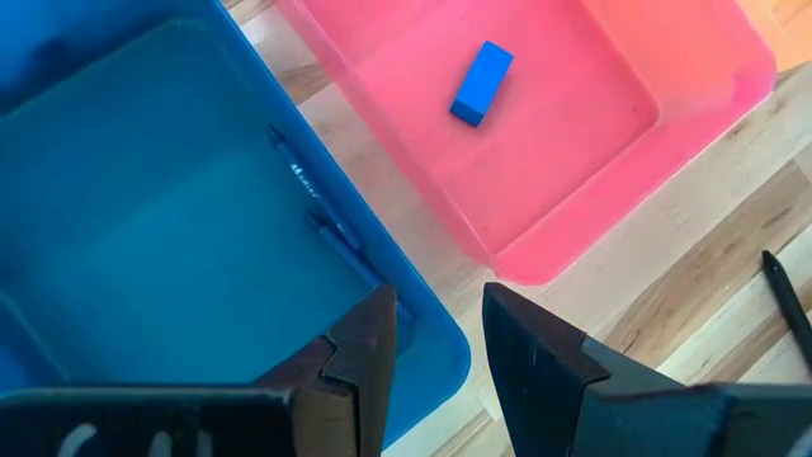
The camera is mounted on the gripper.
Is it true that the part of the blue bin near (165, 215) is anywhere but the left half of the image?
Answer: no
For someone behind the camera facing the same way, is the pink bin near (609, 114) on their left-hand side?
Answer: no
